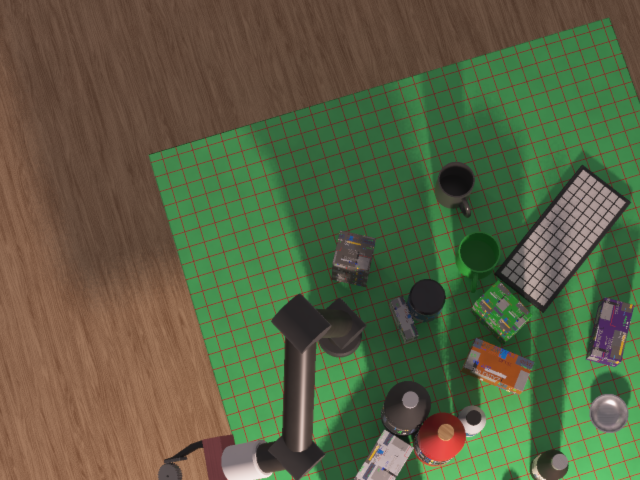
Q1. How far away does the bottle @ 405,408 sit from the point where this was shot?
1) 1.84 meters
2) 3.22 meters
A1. 2

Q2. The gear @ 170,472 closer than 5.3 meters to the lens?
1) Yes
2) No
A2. 1

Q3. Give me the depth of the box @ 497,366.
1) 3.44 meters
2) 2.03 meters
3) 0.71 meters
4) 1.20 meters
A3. 1

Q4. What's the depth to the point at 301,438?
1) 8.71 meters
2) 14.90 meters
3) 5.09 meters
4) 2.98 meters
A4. 4

